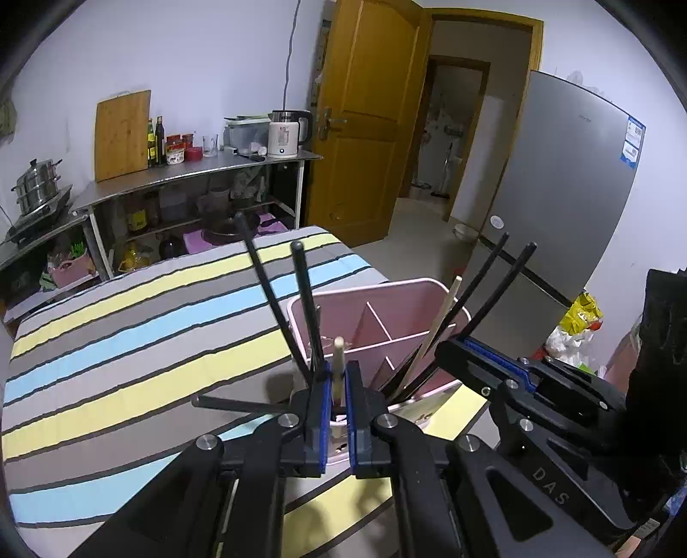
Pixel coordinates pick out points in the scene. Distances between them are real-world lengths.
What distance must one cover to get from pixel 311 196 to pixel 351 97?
2.076 ft

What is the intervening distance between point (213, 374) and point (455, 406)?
0.297m

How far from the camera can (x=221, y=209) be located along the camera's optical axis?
49.84 inches

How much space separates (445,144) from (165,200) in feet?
11.947

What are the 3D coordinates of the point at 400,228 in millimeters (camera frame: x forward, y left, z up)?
(2378, -564, 675)

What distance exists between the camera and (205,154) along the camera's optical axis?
1.113 metres

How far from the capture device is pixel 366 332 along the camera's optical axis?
234 mm

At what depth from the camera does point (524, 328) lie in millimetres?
893

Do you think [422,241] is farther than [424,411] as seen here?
Yes

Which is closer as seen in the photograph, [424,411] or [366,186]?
[424,411]

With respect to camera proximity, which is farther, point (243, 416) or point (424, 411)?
point (243, 416)

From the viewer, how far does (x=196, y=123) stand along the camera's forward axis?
101.2 cm

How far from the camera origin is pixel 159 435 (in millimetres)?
205

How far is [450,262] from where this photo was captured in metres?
2.040

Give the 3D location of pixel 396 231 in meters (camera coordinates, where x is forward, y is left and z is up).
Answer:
(2.309, -0.506, 0.621)

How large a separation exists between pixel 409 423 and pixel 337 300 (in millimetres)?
150

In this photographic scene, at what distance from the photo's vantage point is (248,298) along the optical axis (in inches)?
15.22

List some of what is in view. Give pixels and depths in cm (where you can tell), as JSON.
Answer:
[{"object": "pink utensil holder", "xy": [412, 288], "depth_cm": 24.2}, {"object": "grey refrigerator", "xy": [567, 185]}, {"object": "pale wooden chopstick", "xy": [338, 365], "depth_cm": 11.0}, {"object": "striped tablecloth", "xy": [129, 326], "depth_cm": 29.9}, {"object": "white kettle", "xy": [286, 133], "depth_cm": 99.0}]
